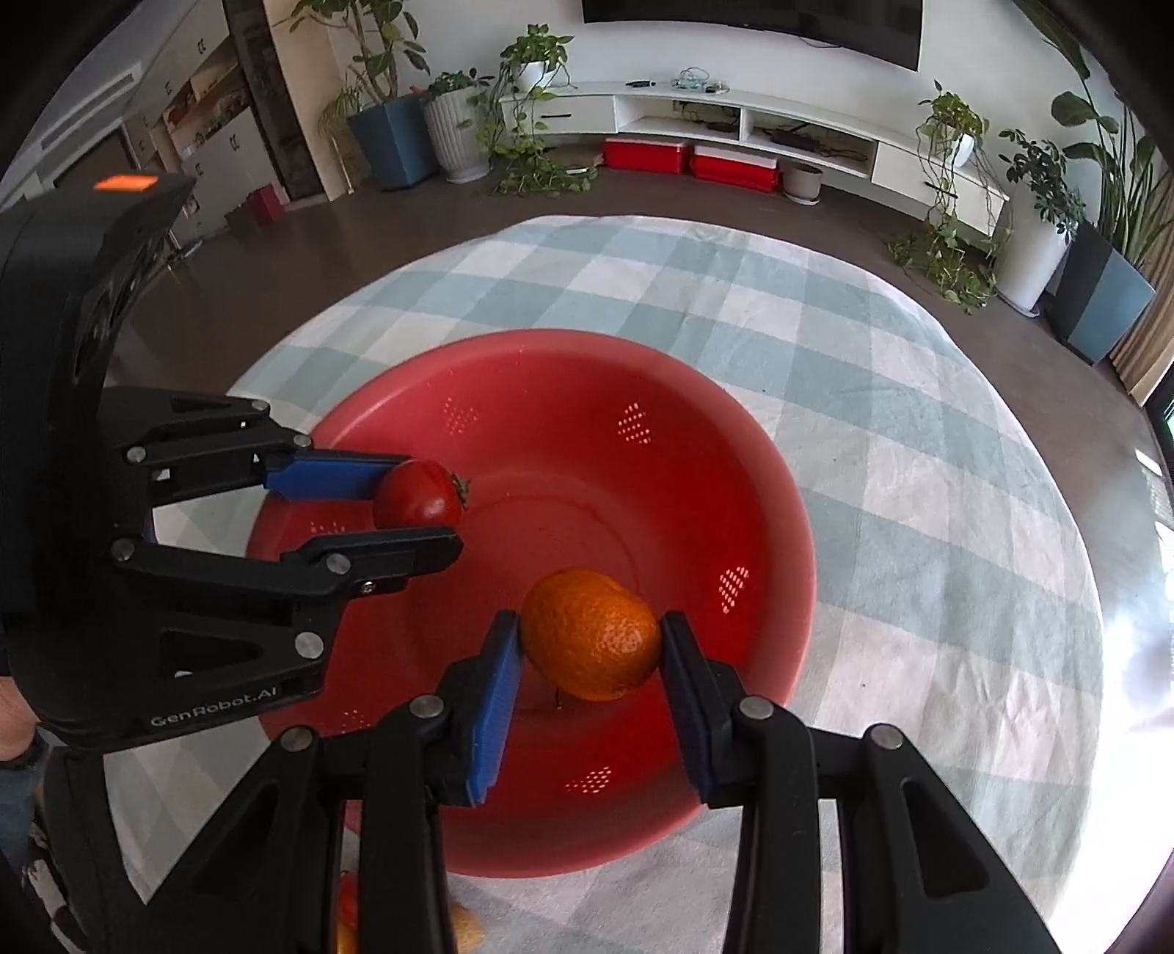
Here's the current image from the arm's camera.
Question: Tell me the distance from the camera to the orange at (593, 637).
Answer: 10.6 centimeters

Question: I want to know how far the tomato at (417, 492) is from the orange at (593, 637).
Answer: 7.8 centimeters

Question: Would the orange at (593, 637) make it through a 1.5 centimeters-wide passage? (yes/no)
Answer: no

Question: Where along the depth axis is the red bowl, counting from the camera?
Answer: 19.5 centimeters

